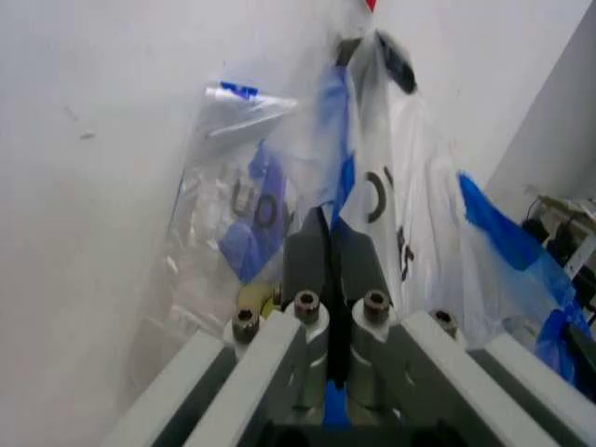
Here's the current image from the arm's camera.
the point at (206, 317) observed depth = 35.6 cm
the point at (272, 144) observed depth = 35.8 cm
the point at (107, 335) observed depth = 38.1 cm
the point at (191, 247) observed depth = 35.3 cm
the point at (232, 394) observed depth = 6.0 cm
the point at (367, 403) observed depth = 8.9 cm
